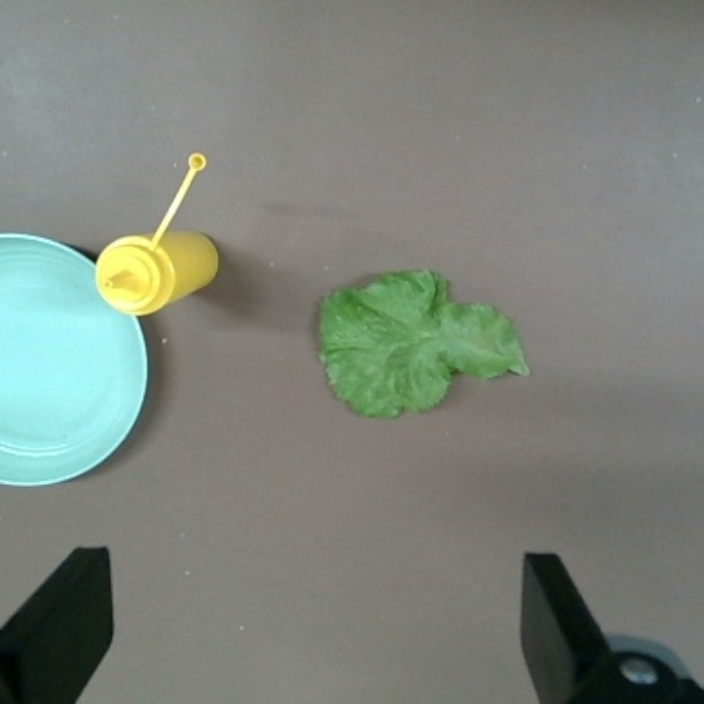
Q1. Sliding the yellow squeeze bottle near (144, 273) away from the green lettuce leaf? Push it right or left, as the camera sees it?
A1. Left

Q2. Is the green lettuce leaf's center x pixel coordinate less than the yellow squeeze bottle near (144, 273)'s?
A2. No

